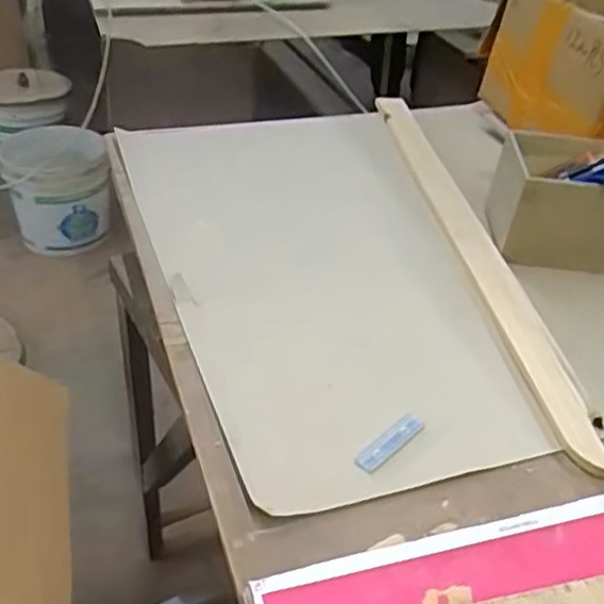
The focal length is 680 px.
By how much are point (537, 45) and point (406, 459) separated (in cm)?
68.1

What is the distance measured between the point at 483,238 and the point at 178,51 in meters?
1.129

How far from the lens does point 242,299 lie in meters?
0.710

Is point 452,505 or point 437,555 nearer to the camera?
point 437,555

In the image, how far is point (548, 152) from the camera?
81.5cm

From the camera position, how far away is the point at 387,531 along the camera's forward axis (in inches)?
20.39

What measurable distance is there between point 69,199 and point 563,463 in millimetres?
1505

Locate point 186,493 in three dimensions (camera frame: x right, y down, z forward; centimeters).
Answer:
(-20.5, 34.1, 120.3)

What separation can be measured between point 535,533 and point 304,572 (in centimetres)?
18.1

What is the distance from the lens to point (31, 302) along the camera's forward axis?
165.9cm

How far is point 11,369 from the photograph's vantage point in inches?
32.36

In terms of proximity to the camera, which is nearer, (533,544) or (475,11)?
(533,544)

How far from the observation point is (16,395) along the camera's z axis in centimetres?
82.9

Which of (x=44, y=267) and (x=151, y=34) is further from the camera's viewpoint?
(x=44, y=267)

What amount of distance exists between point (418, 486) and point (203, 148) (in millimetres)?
673

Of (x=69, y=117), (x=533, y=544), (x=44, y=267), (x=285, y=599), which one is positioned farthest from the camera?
(x=69, y=117)

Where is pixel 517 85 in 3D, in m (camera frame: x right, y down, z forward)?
(0.326, -0.327, 1.037)

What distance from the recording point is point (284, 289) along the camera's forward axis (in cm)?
71.7

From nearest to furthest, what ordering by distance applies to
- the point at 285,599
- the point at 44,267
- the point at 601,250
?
the point at 285,599 < the point at 601,250 < the point at 44,267

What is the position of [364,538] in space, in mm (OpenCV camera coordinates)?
(46, 177, 507)

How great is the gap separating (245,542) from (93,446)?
1043 mm

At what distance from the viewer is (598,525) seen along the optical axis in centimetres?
52.8

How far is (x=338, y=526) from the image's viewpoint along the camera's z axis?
0.514 meters
